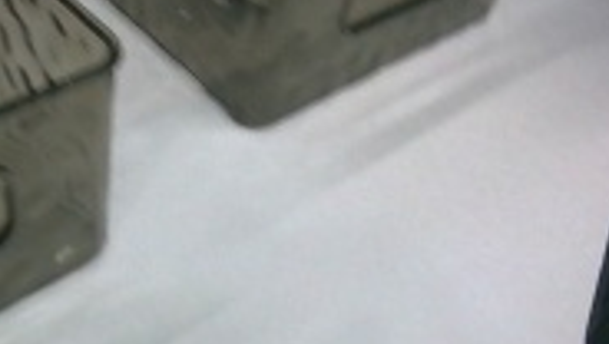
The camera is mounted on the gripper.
### how far away is the spot at pixel (597, 81) from the camera in this shot
33.6 centimetres

### How far into the scene is the spot at pixel (187, 282), counting from the camera?
21.7 centimetres

### How far into the scene is the spot at pixel (514, 296), counting from the camera?
24.4 centimetres

### how far away is the spot at pixel (514, 38) from the camera in this shot
34.6 centimetres

### Is the camera more than 10 centimetres away from the spot at pixel (74, 167)? Reply YES or NO.
YES

